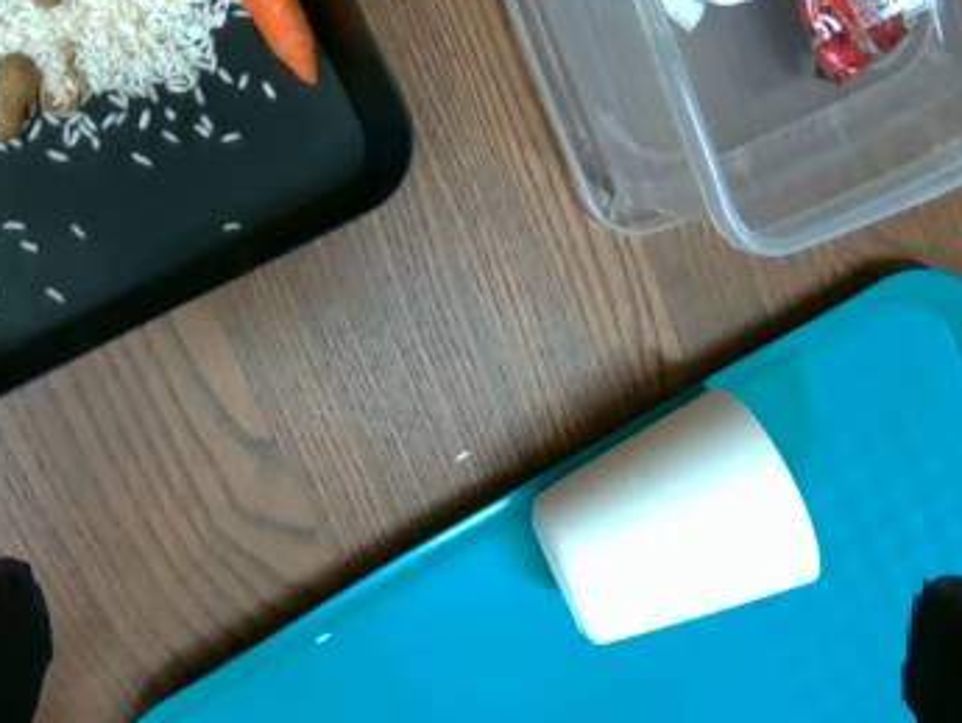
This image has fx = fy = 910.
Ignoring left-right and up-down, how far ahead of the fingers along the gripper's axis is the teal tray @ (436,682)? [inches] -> 7.2
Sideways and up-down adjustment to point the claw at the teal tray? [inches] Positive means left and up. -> 0.7, -8.9
